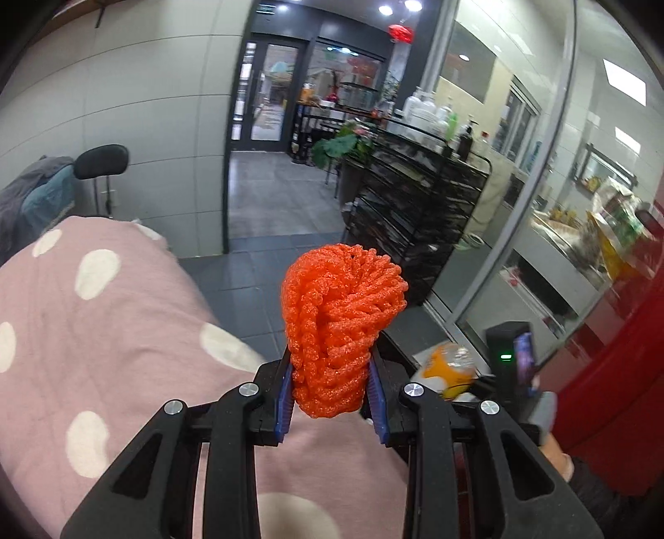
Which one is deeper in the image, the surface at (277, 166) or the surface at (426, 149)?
The surface at (277, 166) is further.
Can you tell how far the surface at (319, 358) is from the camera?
I'd estimate 0.10 m.
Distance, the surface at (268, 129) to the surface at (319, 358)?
My estimate is 4.42 m.
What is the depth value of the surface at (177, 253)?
Roughly 1.22 m from the viewpoint.
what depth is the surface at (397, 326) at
Estimated at 1.23 m.
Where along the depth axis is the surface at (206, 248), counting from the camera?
Roughly 1.29 m from the viewpoint.
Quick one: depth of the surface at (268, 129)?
Estimated at 3.60 m.
